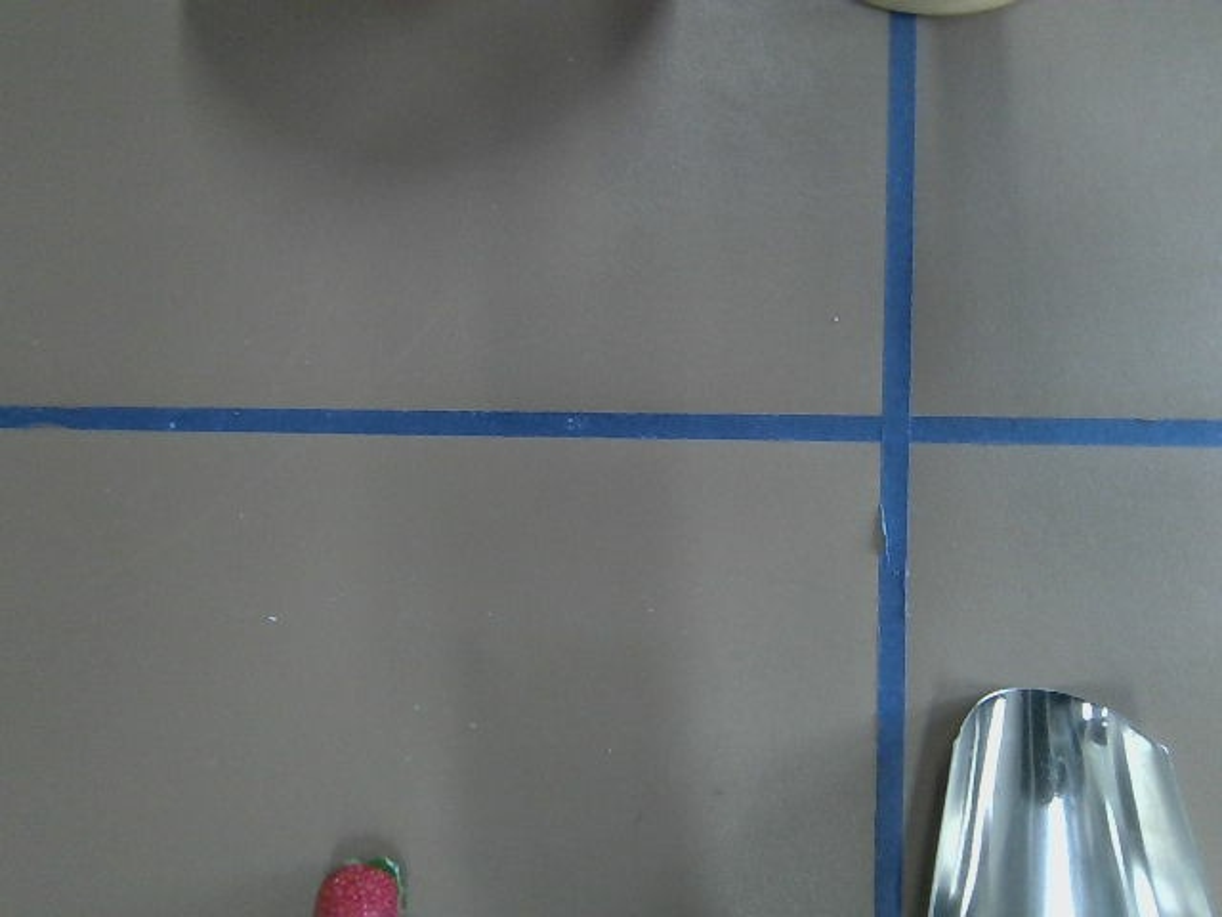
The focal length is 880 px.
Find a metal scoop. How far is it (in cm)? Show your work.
Pixel: (1062, 816)
Edge pixels: (946, 803), (1180, 803)
Size in pixels = 1180 − 946 = 234 px
Actual size ≈ 8.1 cm
Distance from the camera = focal length × actual size ÷ size in pixels = 880 × 8.1 ÷ 234 = 30.5 cm
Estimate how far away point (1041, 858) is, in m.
0.316
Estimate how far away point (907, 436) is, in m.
0.335
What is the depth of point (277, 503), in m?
0.358
